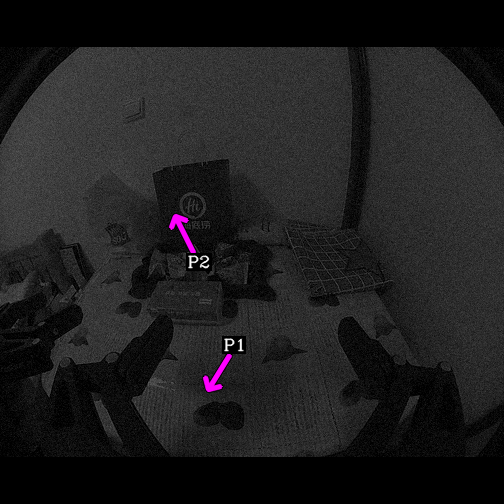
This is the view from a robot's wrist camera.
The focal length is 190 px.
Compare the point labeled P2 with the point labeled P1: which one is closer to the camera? The point labeled P1.
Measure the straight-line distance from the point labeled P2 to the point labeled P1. ~48.5 centimetres
